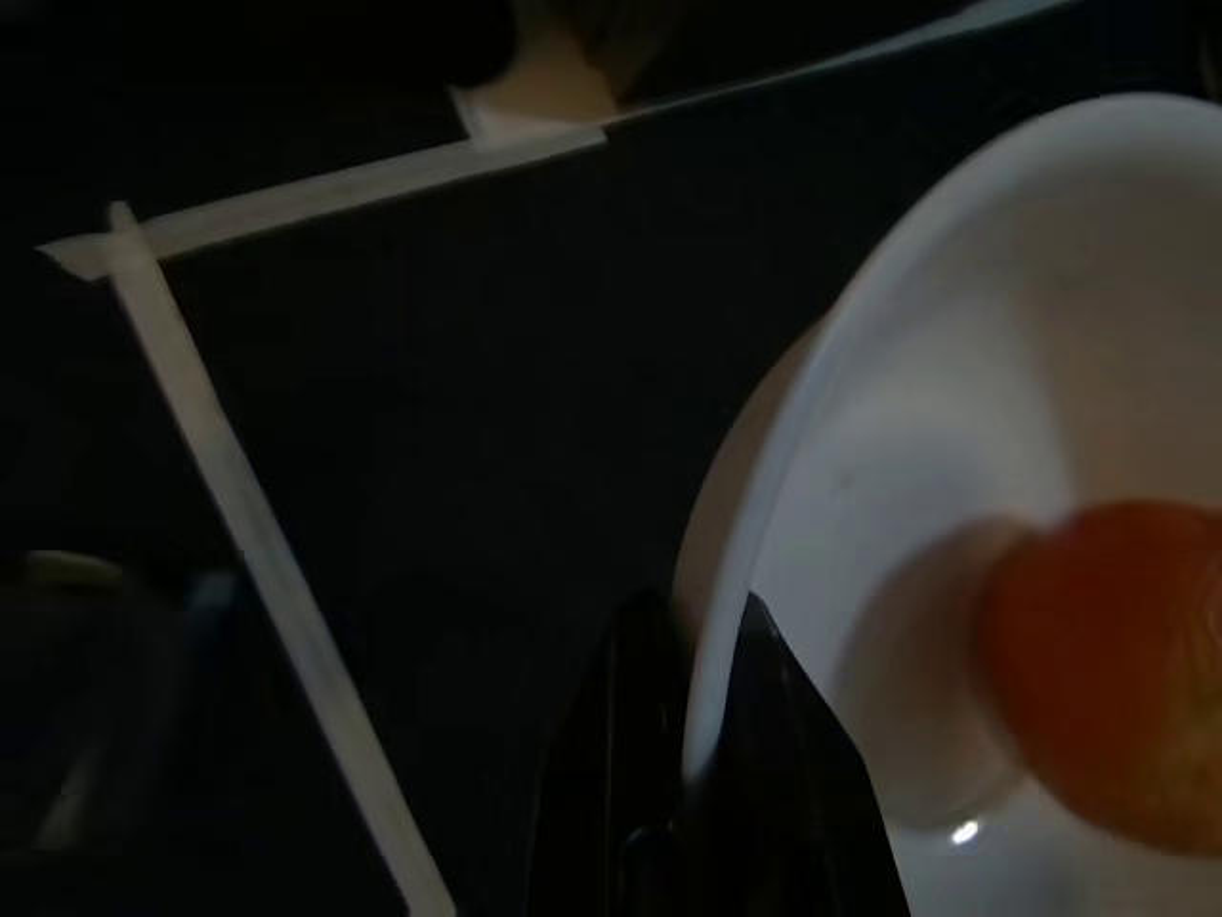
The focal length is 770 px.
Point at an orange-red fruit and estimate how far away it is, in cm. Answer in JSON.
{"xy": [1100, 612], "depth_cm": 12.5}
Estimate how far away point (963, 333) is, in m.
0.127
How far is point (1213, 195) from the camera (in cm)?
10.0
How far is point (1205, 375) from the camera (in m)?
0.135
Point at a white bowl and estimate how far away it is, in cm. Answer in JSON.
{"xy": [1016, 367], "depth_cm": 13.6}
